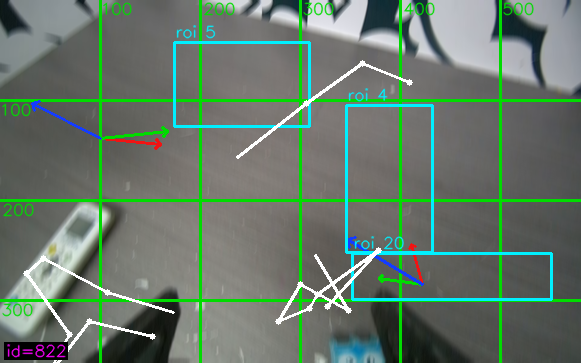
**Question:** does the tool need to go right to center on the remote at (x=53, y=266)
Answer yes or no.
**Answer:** no

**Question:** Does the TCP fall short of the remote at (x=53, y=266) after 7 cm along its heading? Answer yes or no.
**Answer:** yes

